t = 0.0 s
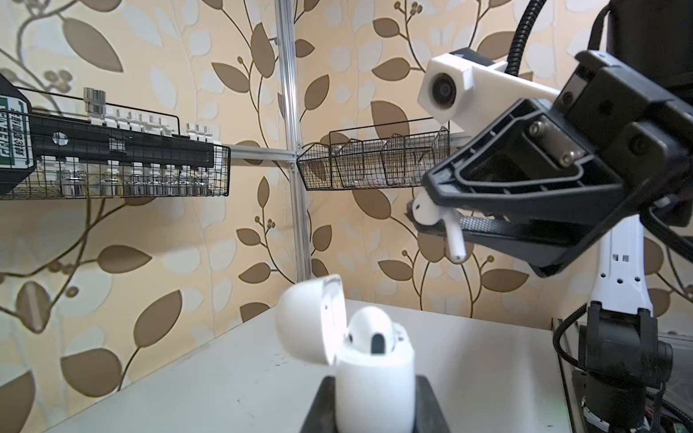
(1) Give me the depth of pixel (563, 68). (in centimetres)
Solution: 58.9 cm
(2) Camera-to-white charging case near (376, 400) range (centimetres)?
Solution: 6.5 cm
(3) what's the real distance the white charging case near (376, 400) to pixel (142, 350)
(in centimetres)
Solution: 72.4 cm
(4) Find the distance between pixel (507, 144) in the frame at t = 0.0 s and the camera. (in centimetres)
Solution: 14.8 cm
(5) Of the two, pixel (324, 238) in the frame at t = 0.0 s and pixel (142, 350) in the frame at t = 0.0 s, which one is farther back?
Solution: Pixel (324, 238) in the frame at t = 0.0 s
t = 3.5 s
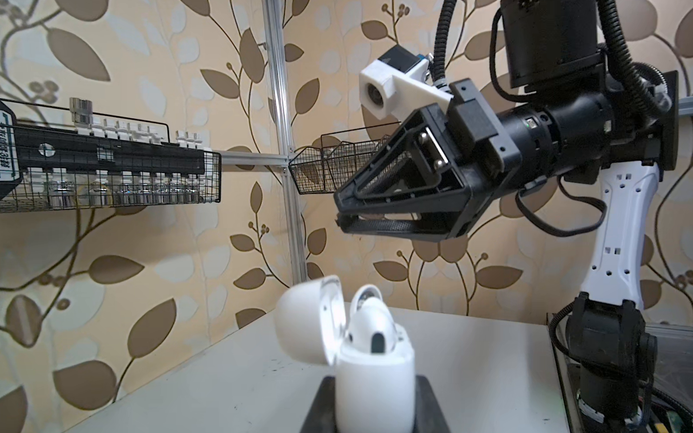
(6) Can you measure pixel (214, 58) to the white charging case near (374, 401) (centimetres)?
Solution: 90.0 cm
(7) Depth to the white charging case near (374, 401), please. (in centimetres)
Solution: 6.4 cm
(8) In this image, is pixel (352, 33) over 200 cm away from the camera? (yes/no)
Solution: No
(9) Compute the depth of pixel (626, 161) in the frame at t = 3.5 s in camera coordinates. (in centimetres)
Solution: 37.1 cm
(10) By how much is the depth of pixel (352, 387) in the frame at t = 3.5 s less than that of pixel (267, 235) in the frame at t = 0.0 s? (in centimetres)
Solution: 83.7 cm
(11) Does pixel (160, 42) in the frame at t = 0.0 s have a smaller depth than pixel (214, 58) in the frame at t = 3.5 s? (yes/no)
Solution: Yes
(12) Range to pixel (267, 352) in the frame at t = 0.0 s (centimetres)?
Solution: 63.5 cm
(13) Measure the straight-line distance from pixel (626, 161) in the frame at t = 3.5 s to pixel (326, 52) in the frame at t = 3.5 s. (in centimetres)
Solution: 76.9 cm
